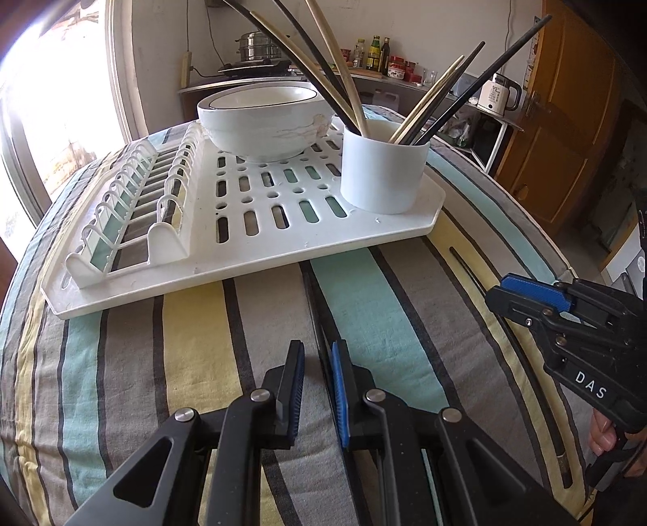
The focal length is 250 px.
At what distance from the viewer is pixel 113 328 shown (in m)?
0.125

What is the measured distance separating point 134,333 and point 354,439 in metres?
0.145

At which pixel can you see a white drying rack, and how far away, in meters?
(251, 226), 0.178 meters

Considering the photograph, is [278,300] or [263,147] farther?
[263,147]

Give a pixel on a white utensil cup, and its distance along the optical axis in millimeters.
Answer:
[384,170], 156 millimeters

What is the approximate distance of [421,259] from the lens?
0.577 feet

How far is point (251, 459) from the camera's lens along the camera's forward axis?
52 mm

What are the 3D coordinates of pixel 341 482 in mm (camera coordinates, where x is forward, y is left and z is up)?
(90, -10, -94)

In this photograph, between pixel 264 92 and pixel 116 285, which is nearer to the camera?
pixel 116 285

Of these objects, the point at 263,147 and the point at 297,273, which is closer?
the point at 297,273

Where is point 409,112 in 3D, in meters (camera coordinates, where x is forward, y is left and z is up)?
(1.211, -0.553, 1.066)

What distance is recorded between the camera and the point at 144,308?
0.136m

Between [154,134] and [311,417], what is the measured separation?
538 millimetres

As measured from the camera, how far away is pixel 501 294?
0.424 feet

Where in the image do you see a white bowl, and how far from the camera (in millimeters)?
(266, 121), 175 millimeters

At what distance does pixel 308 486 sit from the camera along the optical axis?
88 millimetres

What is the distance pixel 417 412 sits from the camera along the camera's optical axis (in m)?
0.072

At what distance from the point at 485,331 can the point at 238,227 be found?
7.60 inches

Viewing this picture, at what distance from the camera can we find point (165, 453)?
0.165ft

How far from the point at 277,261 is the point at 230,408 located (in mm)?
95
